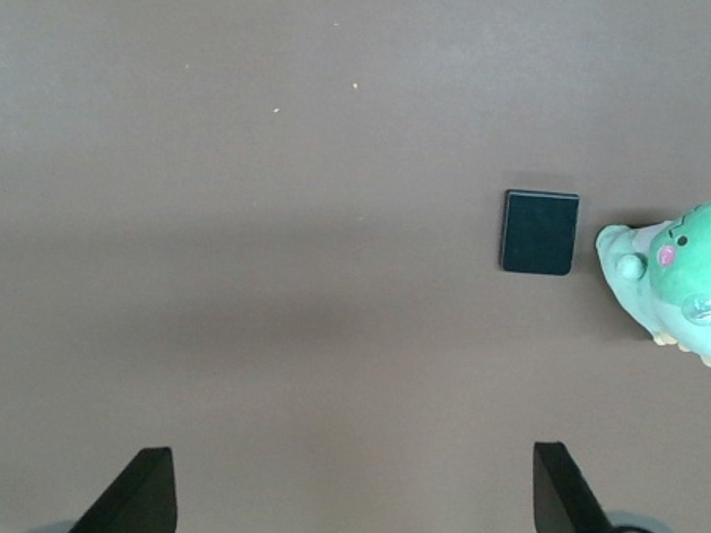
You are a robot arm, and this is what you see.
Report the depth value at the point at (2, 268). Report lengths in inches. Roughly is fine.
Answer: 27 inches
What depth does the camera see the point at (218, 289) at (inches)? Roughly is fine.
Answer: 26 inches
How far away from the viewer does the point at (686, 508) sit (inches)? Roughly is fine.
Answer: 27 inches
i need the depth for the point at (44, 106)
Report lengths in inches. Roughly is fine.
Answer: 25 inches
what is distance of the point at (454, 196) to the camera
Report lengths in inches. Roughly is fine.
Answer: 24 inches
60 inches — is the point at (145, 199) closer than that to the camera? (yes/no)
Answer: yes
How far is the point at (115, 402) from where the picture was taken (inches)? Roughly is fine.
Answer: 28 inches
